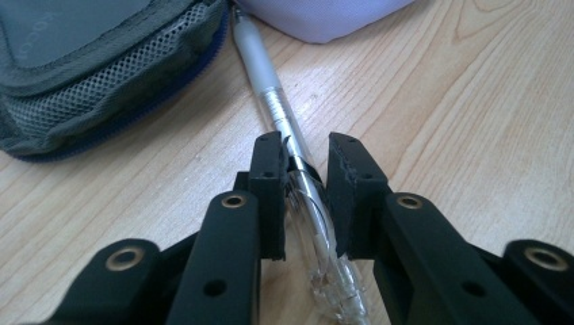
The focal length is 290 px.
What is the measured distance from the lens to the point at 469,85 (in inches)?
5.36

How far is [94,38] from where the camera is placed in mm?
106

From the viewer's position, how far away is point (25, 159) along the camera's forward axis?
0.353 ft

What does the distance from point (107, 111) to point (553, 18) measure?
22.1cm

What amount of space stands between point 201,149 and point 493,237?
4.56 inches

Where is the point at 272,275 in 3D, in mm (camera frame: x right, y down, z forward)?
(-5, 38, 99)

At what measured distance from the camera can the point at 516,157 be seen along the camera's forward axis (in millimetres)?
122

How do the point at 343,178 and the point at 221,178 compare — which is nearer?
the point at 343,178

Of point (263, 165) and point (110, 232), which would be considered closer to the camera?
point (263, 165)

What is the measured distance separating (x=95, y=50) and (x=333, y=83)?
94 millimetres

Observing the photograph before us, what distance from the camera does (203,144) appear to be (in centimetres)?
11.7

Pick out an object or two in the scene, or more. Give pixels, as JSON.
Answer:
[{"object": "clear pen", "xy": [271, 88]}]

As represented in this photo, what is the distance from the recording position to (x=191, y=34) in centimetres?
10.2

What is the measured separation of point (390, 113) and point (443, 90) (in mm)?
30

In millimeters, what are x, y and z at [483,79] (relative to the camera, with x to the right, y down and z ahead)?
(93, -40, 138)

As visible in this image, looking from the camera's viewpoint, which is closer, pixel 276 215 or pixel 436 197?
pixel 276 215

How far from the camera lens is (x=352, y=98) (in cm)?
13.0

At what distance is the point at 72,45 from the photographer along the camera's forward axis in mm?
106
